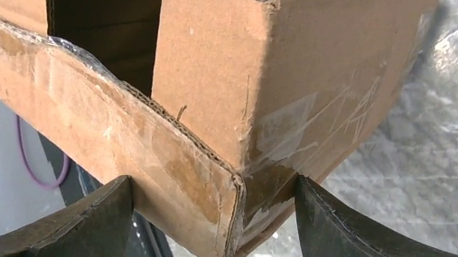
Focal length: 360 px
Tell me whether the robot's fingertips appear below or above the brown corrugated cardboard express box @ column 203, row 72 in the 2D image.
Below
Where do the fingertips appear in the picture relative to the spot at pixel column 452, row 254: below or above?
Above
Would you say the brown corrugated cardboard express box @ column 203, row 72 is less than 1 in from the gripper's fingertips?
No
